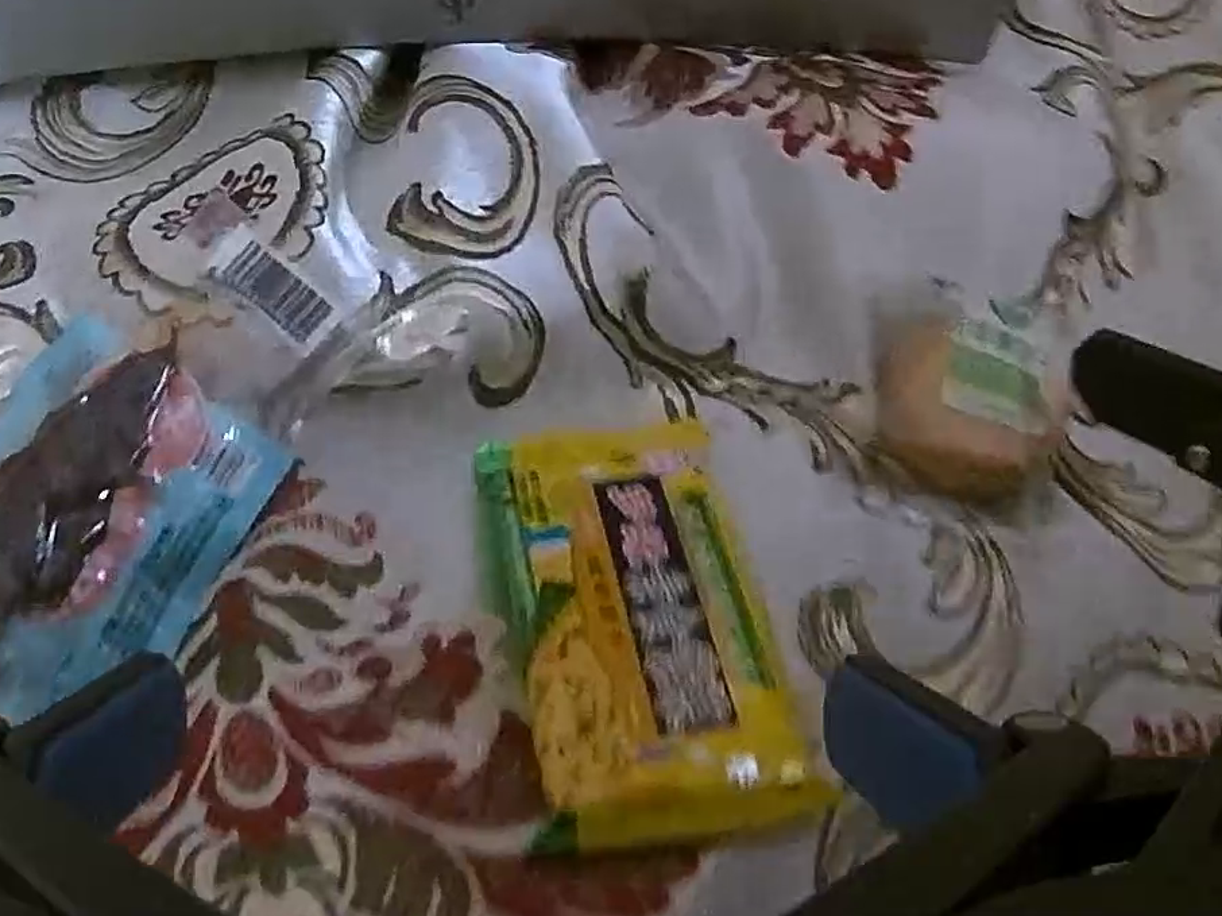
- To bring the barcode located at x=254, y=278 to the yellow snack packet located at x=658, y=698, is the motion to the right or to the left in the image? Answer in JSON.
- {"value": "right"}
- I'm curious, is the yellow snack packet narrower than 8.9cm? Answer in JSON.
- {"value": true}
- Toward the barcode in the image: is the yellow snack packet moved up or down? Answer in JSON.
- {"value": "up"}
